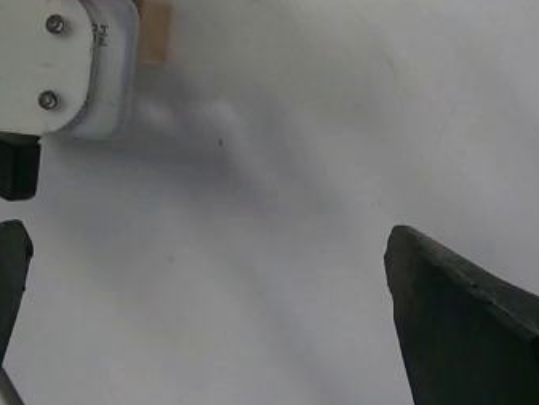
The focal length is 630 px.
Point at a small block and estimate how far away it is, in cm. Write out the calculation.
Position in the image: (155, 15)
Edge pixels: (152, 0), (152, 63)
Apparent size = 63 - 0 = 63 px
Physical size ~ 3.0 cm
Depth = focal length * physical size / apparent size = 630 * 3.0 / 63 = 30.0 cm
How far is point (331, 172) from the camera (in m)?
0.30
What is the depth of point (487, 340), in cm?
9.1
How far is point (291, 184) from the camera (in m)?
0.30
